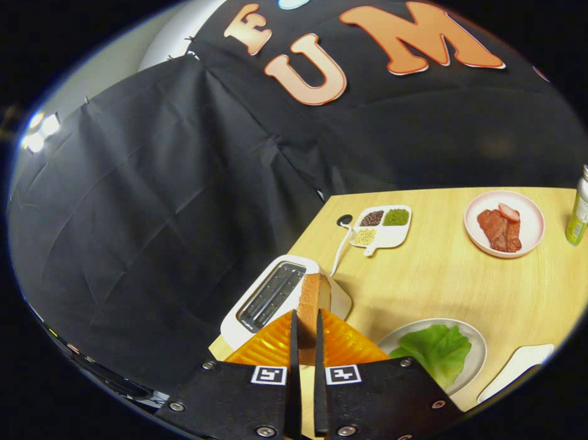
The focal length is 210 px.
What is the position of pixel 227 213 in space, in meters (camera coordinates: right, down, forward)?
(-0.308, -0.037, 0.927)

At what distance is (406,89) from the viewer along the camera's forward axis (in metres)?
0.414

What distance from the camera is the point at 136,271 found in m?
0.635

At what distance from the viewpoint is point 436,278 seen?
1.060 feet

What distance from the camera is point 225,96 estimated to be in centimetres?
86.0

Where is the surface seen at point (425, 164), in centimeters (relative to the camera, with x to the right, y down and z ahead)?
(46.5, -23.4, 61.1)

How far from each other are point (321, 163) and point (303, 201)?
0.266 m

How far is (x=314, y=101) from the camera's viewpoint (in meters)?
0.692

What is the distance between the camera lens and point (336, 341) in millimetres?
95

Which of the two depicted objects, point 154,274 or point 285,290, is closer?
point 285,290

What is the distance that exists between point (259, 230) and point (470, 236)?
89.9 cm

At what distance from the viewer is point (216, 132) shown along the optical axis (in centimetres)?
91.7

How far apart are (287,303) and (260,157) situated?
92.4 centimetres

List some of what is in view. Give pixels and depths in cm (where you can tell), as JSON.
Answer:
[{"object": "light wooden table", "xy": [441, 282], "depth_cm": 30.9}, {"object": "round pale pink plate", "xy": [530, 229]}, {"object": "white divided dish", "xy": [383, 229], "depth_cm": 50.9}, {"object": "silver cap", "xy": [587, 173]}, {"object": "bread slice", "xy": [314, 301]}, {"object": "toaster", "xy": [271, 295], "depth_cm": 32.5}]

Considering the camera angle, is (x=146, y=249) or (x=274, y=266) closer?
(x=274, y=266)

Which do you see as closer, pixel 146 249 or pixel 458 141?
pixel 458 141

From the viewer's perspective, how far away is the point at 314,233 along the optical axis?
2.349 ft

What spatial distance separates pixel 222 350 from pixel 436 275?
0.609m
